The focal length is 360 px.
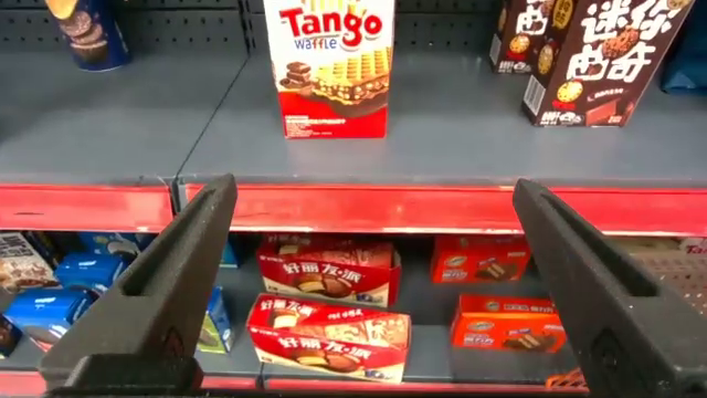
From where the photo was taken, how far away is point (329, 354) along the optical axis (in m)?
0.489

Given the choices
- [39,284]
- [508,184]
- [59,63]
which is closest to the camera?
[508,184]

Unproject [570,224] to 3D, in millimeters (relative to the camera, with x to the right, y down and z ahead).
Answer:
(60, 7, 99)

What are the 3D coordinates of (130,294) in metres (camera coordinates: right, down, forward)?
(-0.048, 0.020, 0.076)

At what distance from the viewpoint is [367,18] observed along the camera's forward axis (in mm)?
251

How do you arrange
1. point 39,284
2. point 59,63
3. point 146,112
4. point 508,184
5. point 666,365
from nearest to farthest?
point 666,365 → point 508,184 → point 146,112 → point 59,63 → point 39,284

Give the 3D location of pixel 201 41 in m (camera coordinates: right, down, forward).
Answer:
(-0.204, -0.214, 0.478)

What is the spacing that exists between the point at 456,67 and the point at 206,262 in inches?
16.39

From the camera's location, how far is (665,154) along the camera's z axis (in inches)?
11.70

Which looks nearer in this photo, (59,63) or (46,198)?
(46,198)

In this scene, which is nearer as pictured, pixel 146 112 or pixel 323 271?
pixel 146 112

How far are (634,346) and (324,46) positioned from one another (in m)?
0.253

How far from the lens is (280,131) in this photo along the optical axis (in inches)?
12.75

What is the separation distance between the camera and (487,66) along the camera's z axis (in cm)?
43.6

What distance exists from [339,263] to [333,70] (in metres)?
0.334

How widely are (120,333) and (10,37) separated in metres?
0.662

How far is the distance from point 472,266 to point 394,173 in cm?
38.1

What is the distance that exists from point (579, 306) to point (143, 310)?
0.098 m

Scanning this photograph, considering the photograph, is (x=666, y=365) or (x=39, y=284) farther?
(x=39, y=284)

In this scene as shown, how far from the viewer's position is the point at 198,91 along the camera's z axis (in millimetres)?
388

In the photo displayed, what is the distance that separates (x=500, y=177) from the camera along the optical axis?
0.905 ft

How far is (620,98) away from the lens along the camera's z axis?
30.7 cm

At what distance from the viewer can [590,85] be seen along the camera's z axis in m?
0.300
